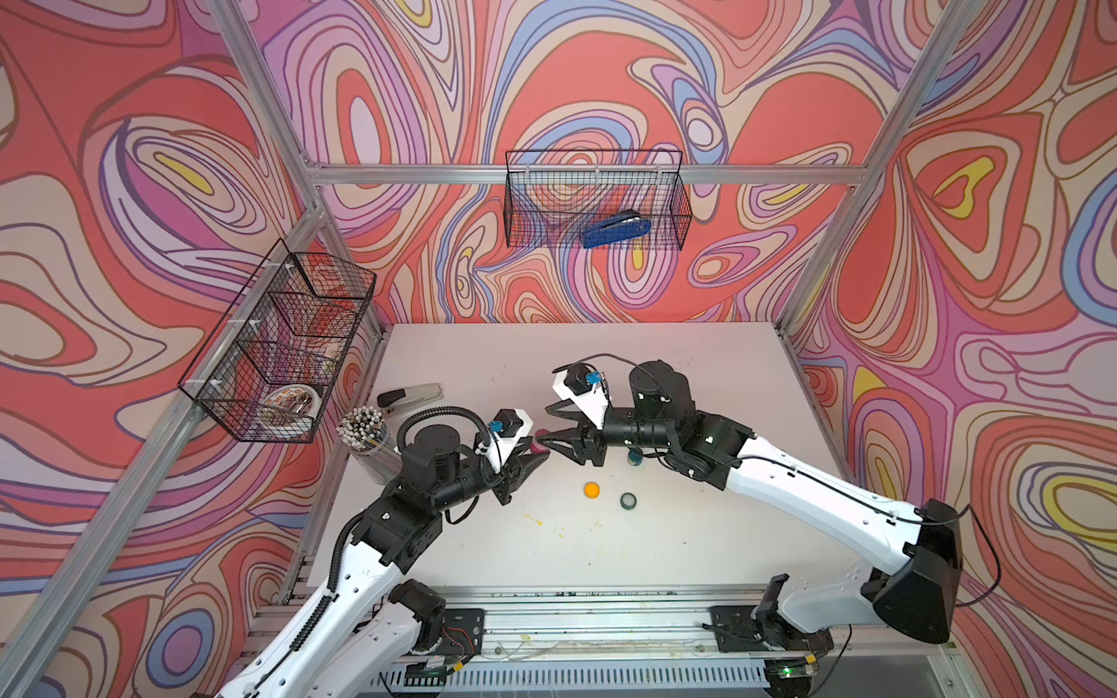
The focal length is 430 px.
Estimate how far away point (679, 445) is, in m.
0.53
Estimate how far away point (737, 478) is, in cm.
49.6
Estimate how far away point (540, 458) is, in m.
0.68
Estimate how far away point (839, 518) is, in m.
0.44
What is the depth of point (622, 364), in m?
0.49
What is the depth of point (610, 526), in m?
0.87
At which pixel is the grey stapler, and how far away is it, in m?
(420, 392), 1.058 m
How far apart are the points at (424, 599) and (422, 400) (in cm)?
50.1
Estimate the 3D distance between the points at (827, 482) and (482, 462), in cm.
42.2
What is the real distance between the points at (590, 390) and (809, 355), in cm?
88.3
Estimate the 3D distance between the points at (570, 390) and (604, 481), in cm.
43.3
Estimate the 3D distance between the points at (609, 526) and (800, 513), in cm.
50.0
